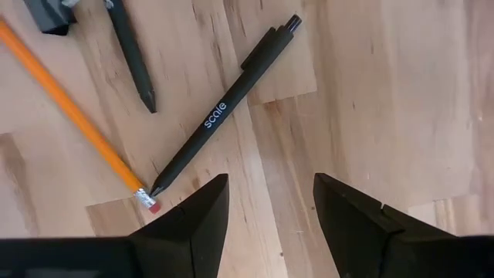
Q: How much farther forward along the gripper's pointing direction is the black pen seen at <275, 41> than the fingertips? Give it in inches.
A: 2.3 in
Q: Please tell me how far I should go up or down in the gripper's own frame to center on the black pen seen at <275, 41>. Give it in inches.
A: Up: 2.3 in
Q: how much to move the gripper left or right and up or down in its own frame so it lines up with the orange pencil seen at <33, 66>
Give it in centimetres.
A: Left: 14.7 cm and up: 4.4 cm
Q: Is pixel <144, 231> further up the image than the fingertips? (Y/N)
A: N
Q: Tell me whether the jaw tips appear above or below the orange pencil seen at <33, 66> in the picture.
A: Below
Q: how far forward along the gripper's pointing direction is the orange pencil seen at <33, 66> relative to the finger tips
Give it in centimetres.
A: 6.5 cm
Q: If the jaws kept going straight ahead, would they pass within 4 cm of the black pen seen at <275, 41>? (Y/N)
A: N
